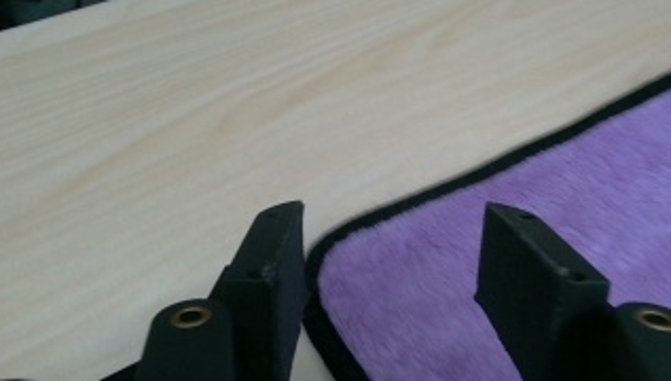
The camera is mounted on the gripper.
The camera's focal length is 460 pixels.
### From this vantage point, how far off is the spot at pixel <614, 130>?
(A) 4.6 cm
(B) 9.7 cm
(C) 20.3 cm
C

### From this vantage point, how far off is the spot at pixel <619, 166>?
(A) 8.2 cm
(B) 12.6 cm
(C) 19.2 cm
C

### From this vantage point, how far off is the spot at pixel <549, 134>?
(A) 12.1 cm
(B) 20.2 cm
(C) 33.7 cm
B

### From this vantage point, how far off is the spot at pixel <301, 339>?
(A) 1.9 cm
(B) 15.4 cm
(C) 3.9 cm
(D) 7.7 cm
B

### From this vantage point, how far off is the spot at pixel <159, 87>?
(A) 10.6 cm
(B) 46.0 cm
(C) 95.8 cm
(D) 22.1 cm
D

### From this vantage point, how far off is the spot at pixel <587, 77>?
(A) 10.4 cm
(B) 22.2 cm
B

